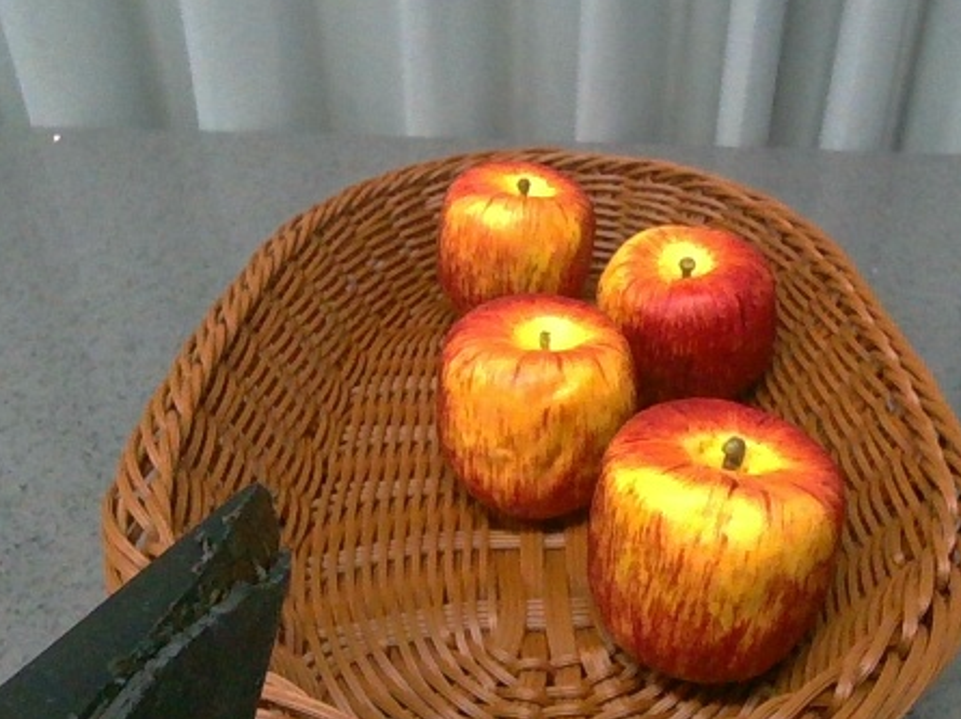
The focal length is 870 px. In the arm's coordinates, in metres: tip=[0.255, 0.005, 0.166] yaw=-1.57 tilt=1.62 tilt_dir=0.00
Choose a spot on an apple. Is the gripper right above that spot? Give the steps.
Apple: at (715, 510)
Spot straight below the gripper: below the picture
Offset right in the picture ≈ 0.031 m
Offset up in the picture ≈ 0.076 m
Picture right, in the arm's axes = (cos(yaw), sin(yaw)) = (cos(-1.57), sin(-1.57)) = (0.001, -1.000)
Picture up, in the arm's axes = (-sin(yaw), cos(yaw)) = (1.000, 0.001)
Move = offset right * picture right + offset up * picture up = 0.031 * (0.001, -1.000) + 0.076 * (1.000, 0.001) = (0.076, -0.031) m
New position = tip + move = (0.255, 0.005) + (0.076, -0.031) = (0.331, -0.026) m
Distance to move = sqrt(0.076^2 + (-0.031)^2) = 0.082 m
Lined up (within 0.02 m)? 0.082 >= 0.02, so no
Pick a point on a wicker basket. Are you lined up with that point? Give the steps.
Wicker basket: at (448, 679)
Spot straight below the gripper: below the picture
Offset right in the picture ≈ -0.034 m
Offset up in the picture ≈ 0.081 m
Picture right, in the arm's axes = (cos(yaw), sin(yaw)) = (cos(-1.57), sin(-1.57)) = (0.001, -1.000)
Picture up, in the arm's axes = (-sin(yaw), cos(yaw)) = (1.000, 0.001)
Move = offset right * picture right + offset up * picture up = -0.034 * (0.001, -1.000) + 0.081 * (1.000, 0.001) = (0.081, 0.034) m
New position = tip + move = (0.255, 0.005) + (0.081, 0.034) = (0.336, 0.039) m
Distance to move = sqrt(0.081^2 + 0.034^2) = 0.088 m
Lined up (within 0.02 m)? 0.088 >= 0.02, so no
